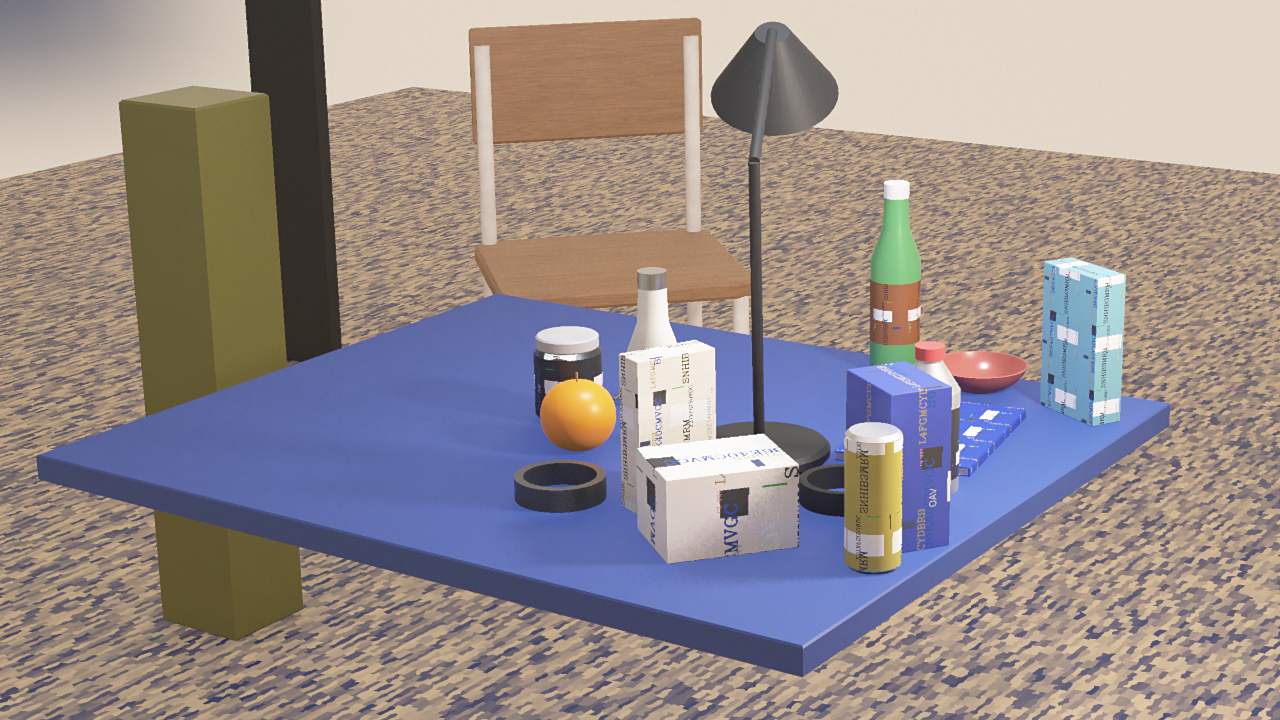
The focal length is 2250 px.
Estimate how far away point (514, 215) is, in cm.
641.7
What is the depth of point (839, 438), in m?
2.47
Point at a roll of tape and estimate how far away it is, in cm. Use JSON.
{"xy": [560, 497], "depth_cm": 225.5}
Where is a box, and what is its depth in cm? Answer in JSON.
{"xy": [664, 402], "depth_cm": 222.6}
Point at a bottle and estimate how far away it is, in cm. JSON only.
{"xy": [895, 283], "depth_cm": 265.2}
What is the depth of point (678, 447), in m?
2.19
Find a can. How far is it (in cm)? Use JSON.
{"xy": [873, 498], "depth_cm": 205.8}
